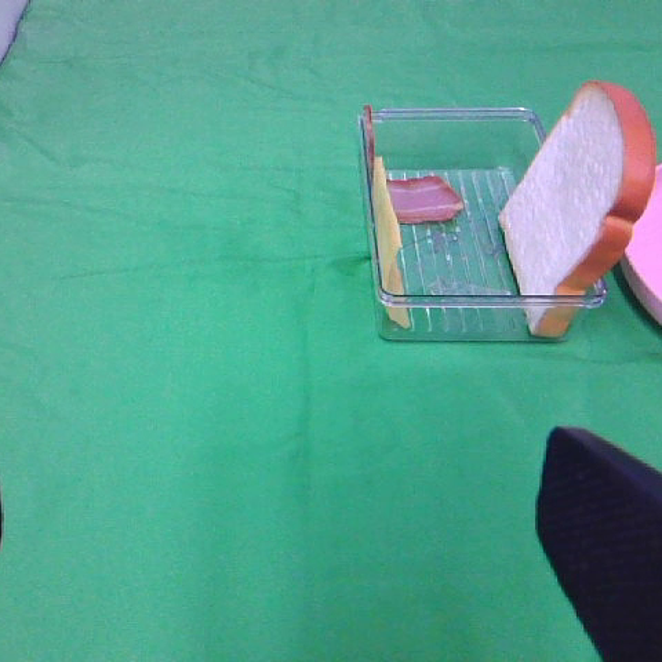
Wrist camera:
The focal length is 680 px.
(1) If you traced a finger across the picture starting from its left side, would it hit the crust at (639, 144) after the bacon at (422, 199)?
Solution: Yes
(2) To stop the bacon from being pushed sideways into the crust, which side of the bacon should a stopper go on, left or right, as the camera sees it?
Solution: Right
